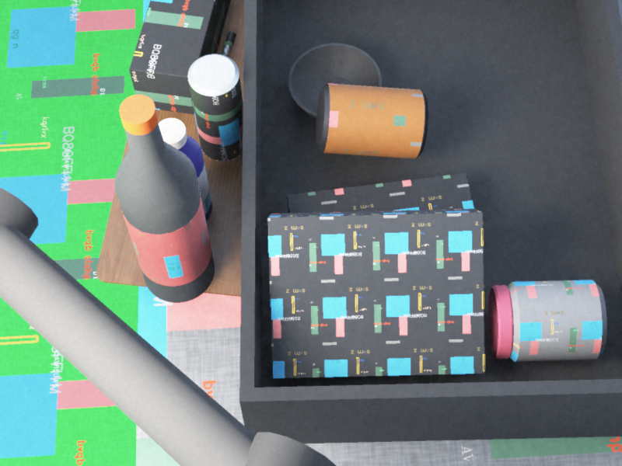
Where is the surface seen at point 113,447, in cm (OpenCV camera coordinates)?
(-31.6, 34.4, 192.2)

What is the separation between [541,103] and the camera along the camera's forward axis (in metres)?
1.364

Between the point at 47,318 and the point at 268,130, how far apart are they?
46.5 cm

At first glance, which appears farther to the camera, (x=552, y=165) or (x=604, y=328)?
(x=552, y=165)

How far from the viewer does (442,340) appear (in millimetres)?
1155

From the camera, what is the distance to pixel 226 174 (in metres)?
1.331

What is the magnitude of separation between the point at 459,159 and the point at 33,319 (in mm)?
551

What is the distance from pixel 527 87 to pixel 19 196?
1.098m

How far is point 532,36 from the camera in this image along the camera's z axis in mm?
1410

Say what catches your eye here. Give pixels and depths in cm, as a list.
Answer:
- box [376, 293]: 115.2 cm
- jar [547, 321]: 115.2 cm

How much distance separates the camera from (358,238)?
1.147 meters

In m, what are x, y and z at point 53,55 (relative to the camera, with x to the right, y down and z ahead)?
(-0.494, -0.340, 2.299)

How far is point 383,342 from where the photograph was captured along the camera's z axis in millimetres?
1156

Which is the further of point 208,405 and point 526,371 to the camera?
point 526,371

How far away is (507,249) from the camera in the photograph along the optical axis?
127.5 cm

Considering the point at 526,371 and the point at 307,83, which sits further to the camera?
the point at 307,83

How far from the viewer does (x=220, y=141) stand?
4.261 feet

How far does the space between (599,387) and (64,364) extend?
113.7 cm
